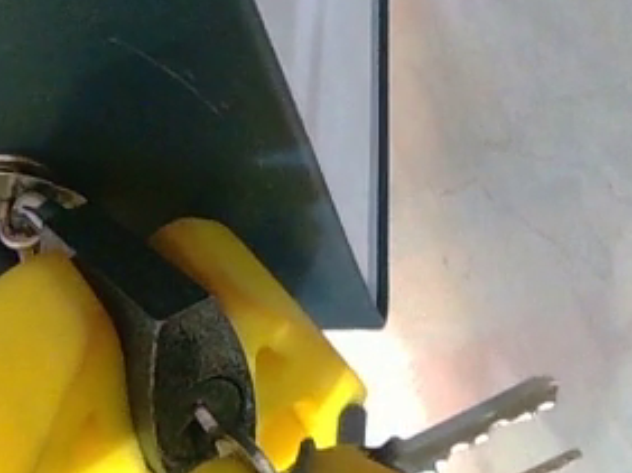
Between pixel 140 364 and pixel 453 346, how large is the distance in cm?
24.5

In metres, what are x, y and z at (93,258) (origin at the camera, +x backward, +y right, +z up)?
(-0.101, -0.026, -0.003)

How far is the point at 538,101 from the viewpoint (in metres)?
0.203

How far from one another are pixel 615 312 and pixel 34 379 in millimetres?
148

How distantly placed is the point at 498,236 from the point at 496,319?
0.037 meters

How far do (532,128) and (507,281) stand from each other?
0.207ft

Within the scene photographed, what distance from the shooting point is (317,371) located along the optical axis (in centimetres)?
12.3

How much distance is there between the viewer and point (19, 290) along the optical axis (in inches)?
3.99

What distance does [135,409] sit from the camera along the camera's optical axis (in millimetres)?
100

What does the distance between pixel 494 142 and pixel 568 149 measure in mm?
37

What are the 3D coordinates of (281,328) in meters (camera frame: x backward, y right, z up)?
(-0.115, -0.005, -0.012)

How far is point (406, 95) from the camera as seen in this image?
28.0 centimetres

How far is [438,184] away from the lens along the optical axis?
0.930 ft

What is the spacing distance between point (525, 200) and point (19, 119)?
0.151 meters

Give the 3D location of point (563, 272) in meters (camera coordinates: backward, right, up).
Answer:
(-0.223, 0.061, -0.009)

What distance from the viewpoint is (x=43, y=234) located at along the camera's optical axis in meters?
0.109

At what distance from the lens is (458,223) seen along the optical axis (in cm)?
27.9

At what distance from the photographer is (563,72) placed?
18.8 cm
